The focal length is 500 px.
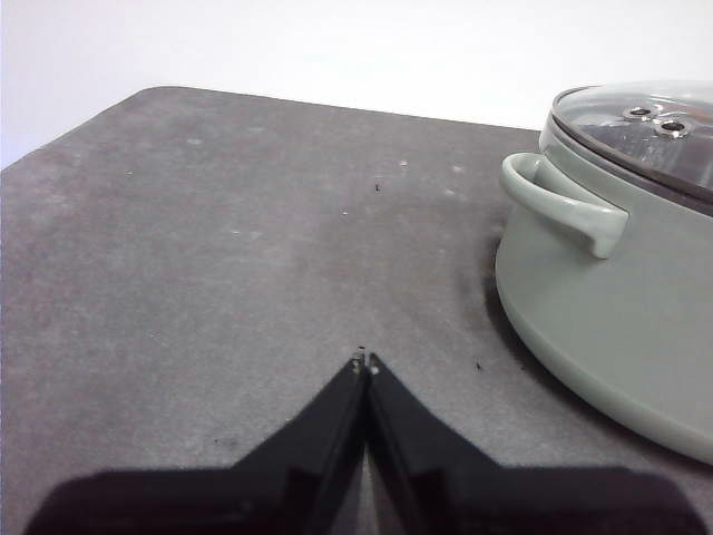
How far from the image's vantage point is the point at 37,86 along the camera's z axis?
2.371ft

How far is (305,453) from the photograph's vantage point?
82 millimetres

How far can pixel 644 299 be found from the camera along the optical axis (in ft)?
0.735

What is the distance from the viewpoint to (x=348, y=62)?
2.342 feet

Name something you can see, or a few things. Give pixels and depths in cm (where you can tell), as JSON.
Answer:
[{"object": "sage-green steamer", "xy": [624, 302], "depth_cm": 23.1}, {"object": "glass lid", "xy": [651, 124]}]

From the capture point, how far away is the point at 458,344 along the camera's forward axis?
320 millimetres

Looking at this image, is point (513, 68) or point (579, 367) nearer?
point (579, 367)

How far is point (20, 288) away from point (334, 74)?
524mm

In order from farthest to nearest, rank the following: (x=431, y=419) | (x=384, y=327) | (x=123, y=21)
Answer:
(x=123, y=21) → (x=384, y=327) → (x=431, y=419)

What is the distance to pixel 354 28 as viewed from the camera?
68.9 centimetres

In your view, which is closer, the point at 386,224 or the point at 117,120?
the point at 386,224

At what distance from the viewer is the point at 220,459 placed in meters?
0.233

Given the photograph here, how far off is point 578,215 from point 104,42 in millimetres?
712

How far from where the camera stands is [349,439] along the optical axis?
0.100m

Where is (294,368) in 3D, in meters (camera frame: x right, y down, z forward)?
(-0.040, 0.057, 0.287)

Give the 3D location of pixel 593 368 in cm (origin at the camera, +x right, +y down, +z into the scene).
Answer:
(11.3, 5.0, 25.1)

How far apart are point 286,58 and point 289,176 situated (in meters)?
0.282

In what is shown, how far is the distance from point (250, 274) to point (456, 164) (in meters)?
0.327
